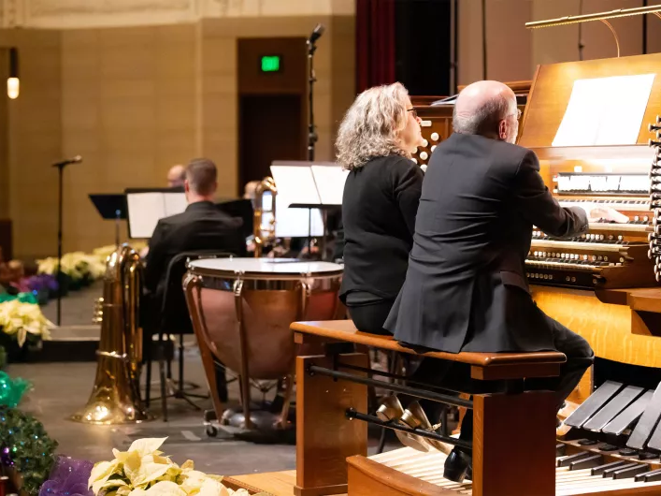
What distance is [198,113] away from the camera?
2679 centimetres

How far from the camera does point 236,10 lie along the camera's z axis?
2588 cm

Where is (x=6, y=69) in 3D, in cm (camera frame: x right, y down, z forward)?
(-408, -224, 2710)

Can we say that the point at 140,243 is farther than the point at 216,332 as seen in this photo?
Yes

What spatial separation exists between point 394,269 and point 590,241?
0.86m

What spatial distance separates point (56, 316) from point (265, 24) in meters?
7.34

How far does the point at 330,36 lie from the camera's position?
2560 centimetres

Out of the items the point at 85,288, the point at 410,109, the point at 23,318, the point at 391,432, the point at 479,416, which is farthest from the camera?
the point at 85,288

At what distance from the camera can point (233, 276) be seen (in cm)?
1090

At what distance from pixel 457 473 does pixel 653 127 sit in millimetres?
1350

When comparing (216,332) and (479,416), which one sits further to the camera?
(216,332)

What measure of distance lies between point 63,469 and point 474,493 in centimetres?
125

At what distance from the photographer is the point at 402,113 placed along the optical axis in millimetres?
8247

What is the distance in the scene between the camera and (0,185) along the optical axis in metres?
27.5

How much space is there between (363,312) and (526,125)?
2109mm

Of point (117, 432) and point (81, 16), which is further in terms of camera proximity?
point (81, 16)

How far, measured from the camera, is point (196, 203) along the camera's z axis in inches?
500

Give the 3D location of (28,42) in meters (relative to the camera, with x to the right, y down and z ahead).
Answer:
(-3.80, -2.58, 27.10)

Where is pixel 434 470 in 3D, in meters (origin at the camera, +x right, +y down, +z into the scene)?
(0.37, 0.79, 7.65)

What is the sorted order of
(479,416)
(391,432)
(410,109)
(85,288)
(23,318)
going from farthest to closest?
(85,288), (23,318), (391,432), (410,109), (479,416)

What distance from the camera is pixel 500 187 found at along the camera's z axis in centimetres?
663

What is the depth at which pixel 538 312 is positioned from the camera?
6.82 m

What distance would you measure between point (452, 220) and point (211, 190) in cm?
612
